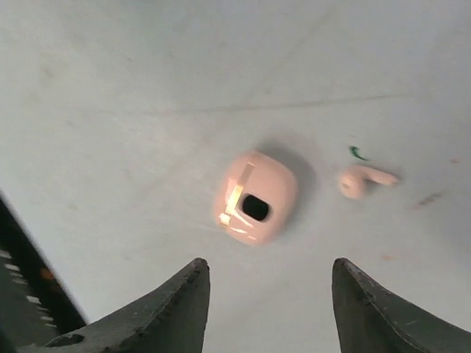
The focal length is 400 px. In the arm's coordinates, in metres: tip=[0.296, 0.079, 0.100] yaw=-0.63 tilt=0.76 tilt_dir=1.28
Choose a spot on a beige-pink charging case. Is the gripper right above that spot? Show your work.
Beige-pink charging case: at (257, 191)
Where the gripper would land: (317, 220)
Offset right in the picture ≈ -0.031 m
Offset up in the picture ≈ 0.020 m
Picture right, in the arm's axes = (cos(yaw), sin(yaw)) = (cos(-0.63), sin(-0.63)) = (0.808, -0.589)
Picture up, in the arm's axes = (-sin(yaw), cos(yaw)) = (0.589, 0.808)
Move = offset right * picture right + offset up * picture up = -0.031 * (0.808, -0.589) + 0.020 * (0.589, 0.808) = (-0.013, 0.034) m
New position = tip + move = (0.296, 0.079) + (-0.013, 0.034) = (0.283, 0.113) m
Length of the move = sqrt((-0.013)^2 + 0.034^2) = 0.036 m
Lined up (within 0.02 m)? 0.036 >= 0.02, so no
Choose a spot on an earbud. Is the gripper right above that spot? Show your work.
Earbud: at (360, 173)
Where the gripper would land: (317, 220)
Offset right in the picture ≈ 0.025 m
Offset up in the picture ≈ 0.030 m
Picture right, in the arm's axes = (cos(yaw), sin(yaw)) = (cos(-0.63), sin(-0.63)) = (0.808, -0.589)
Picture up, in the arm's axes = (-sin(yaw), cos(yaw)) = (0.589, 0.808)
Move = offset right * picture right + offset up * picture up = 0.025 * (0.808, -0.589) + 0.030 * (0.589, 0.808) = (0.038, 0.010) m
New position = tip + move = (0.296, 0.079) + (0.038, 0.010) = (0.334, 0.089) m
Length of the move = sqrt(0.038^2 + 0.010^2) = 0.039 m
Lined up (within 0.02 m)? 0.039 >= 0.02, so no
